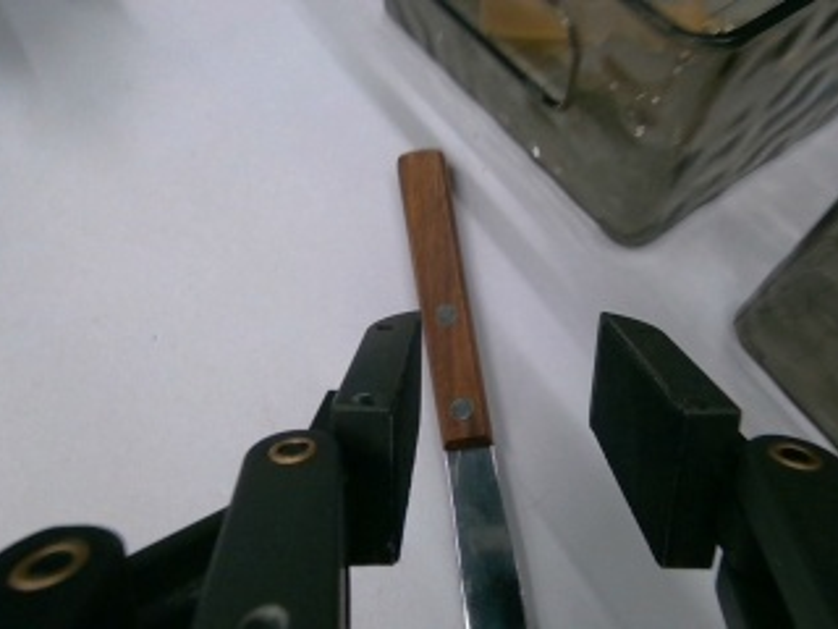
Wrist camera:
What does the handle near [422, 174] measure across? Something like 0.5in.
